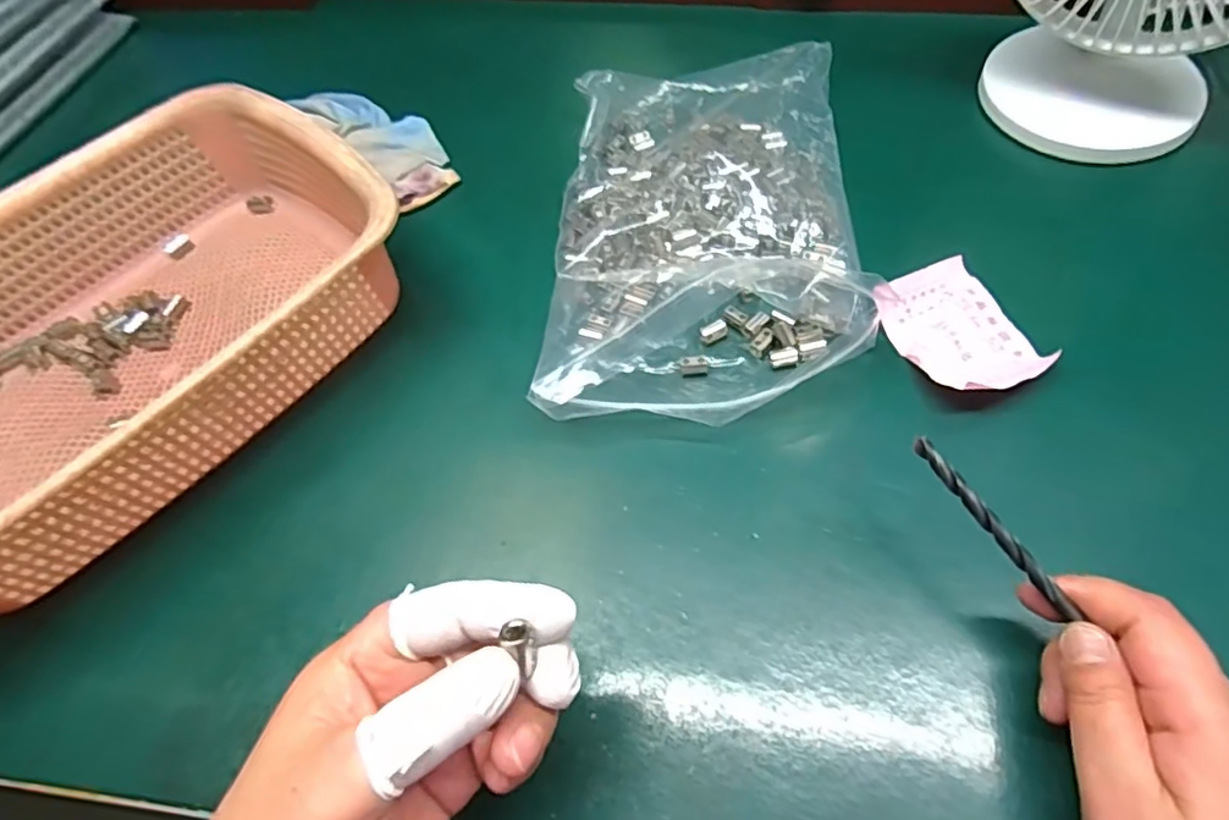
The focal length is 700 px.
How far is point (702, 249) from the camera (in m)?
0.403
